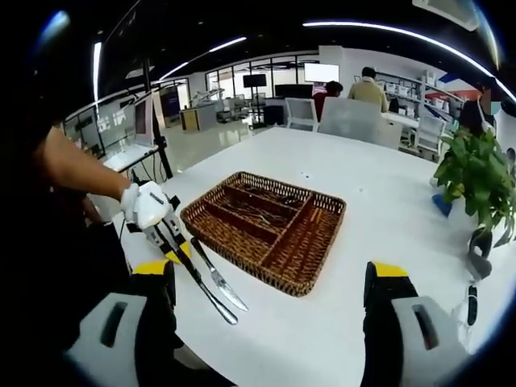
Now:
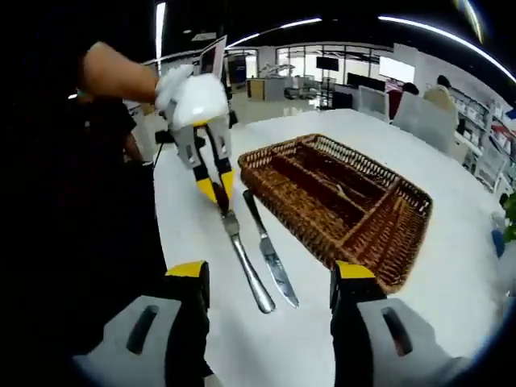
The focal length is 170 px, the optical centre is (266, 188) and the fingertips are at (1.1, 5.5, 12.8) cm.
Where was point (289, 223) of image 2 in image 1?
[226, 256]
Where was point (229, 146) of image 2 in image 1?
[178, 224]
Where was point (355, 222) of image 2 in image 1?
[270, 245]
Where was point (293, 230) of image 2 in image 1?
[230, 260]
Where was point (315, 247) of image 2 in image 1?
[248, 269]
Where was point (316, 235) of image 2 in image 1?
[244, 261]
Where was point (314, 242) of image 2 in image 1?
[245, 265]
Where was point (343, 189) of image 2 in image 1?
[265, 217]
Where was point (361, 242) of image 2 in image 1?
[283, 255]
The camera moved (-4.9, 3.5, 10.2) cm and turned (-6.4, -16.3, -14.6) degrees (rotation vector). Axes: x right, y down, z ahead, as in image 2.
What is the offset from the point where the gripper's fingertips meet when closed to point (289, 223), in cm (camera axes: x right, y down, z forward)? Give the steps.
Match in image 1: (226, 256)
Lens distortion: too large to triangulate
Depth by eye ≈ 25.0 cm
Right of the camera ≈ 3.3 cm
Down from the camera ≈ 5.3 cm
From the fingertips = (right, down, depth) − fingertips = (3.3, 5.3, 25.0) − (1.1, 5.5, 12.8) = (2.2, -0.2, 12.2) cm
Between the fingers? no
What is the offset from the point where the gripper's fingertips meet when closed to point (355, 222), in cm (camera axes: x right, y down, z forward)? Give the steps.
Match in image 1: (270, 245)
Lens distortion: too large to triangulate
Depth by eye ≈ 23.7 cm
Right of the camera ≈ 13.8 cm
Down from the camera ≈ 5.4 cm
From the fingertips = (right, down, depth) − fingertips = (13.8, 5.4, 23.7) − (1.1, 5.5, 12.8) = (12.7, -0.1, 10.9) cm
Between the fingers? no
